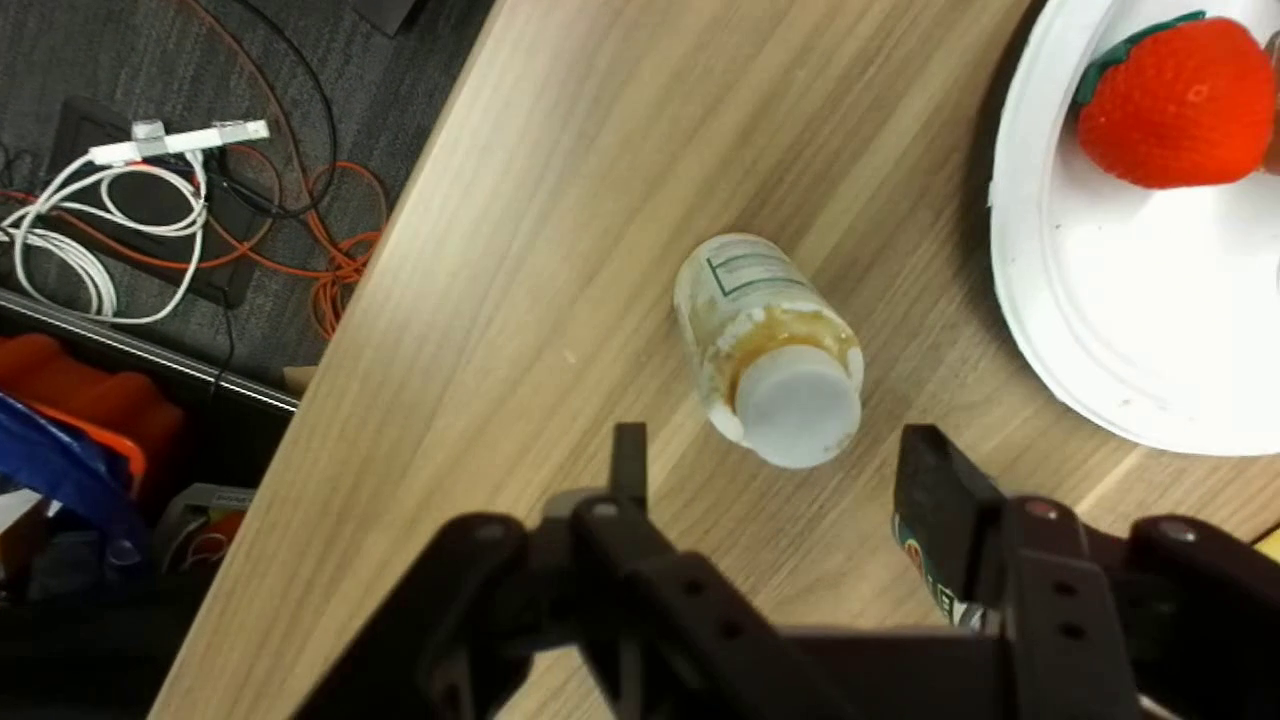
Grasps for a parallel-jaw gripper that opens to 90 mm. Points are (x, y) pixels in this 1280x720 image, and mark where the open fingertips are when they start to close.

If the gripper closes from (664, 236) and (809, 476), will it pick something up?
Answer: Yes

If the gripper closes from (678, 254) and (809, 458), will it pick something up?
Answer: Yes

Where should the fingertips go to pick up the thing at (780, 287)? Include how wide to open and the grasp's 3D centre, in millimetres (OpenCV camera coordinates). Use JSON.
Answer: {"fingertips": [[772, 222], [780, 472]], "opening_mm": 71, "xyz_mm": [35, -2, 190]}

